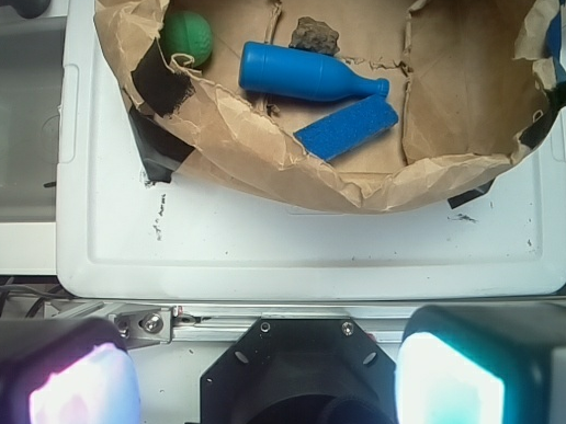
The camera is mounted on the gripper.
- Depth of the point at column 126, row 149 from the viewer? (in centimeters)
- 27.7 centimeters
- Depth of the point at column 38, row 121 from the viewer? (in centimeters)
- 34.8 centimeters
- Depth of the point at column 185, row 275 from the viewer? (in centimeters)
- 27.1 centimeters
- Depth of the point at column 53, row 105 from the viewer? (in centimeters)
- 35.0 centimeters
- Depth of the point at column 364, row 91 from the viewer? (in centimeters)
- 27.0 centimeters
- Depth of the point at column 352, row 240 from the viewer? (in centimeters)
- 27.8 centimeters
